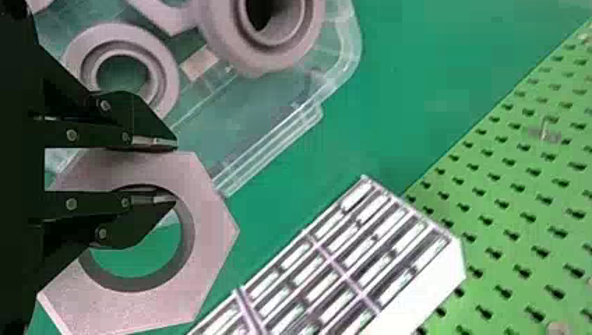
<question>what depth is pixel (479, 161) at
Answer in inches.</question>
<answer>around 26.8 inches</answer>
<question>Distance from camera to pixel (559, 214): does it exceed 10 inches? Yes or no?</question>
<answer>yes</answer>
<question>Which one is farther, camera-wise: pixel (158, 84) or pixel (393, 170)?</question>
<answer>pixel (393, 170)</answer>
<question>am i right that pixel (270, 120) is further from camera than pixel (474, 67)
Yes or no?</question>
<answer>no</answer>
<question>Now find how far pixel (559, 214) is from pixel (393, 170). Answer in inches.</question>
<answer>around 11.9 inches</answer>
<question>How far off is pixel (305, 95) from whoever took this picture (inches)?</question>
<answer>around 12.4 inches</answer>
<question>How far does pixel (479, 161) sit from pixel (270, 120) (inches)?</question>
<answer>around 22.5 inches</answer>
